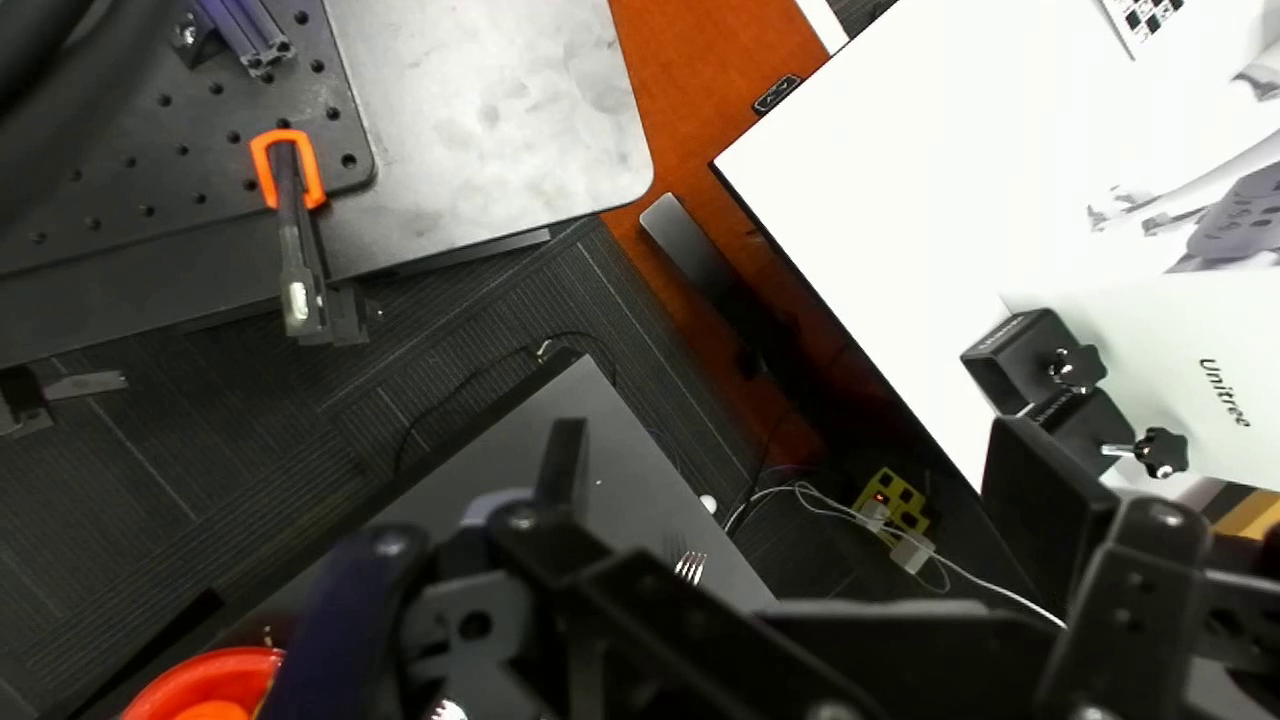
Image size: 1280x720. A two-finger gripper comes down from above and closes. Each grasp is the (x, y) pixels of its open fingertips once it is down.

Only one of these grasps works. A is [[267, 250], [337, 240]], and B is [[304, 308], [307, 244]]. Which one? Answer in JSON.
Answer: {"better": "A", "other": "too_narrow"}

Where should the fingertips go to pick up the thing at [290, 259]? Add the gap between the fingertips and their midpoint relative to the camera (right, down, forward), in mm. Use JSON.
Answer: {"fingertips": [[269, 238], [334, 238]], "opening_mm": 41, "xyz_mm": [-231, -83, 494]}

